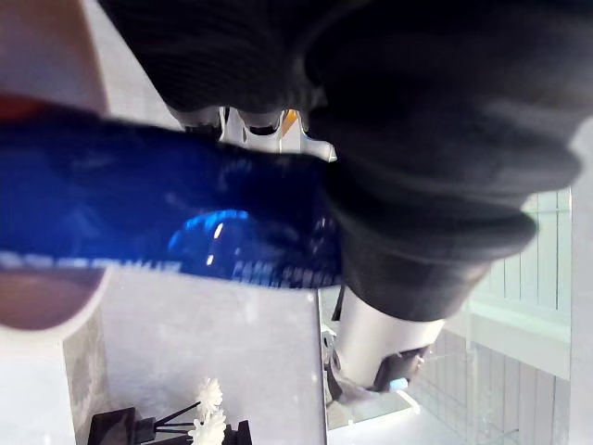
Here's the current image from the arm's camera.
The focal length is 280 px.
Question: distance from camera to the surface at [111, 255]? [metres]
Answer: approximately 0.104 metres

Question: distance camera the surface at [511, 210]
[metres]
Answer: approximately 0.065 metres

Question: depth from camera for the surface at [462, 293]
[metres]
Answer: approximately 0.080 metres

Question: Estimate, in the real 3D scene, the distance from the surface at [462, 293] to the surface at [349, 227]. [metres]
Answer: approximately 0.038 metres

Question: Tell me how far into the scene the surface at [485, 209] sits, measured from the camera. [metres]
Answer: approximately 0.065 metres

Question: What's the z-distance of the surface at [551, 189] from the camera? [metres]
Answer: approximately 0.062 metres

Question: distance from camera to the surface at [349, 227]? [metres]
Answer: approximately 0.078 metres

